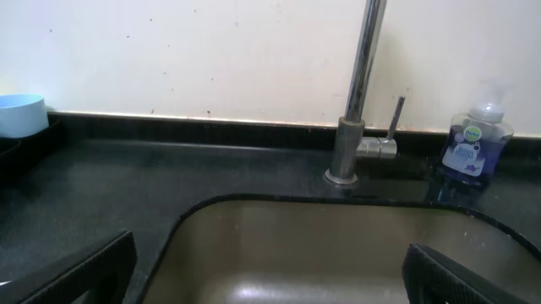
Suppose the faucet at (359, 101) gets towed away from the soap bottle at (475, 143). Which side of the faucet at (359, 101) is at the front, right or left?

left

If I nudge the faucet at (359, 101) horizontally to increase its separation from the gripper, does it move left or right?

right

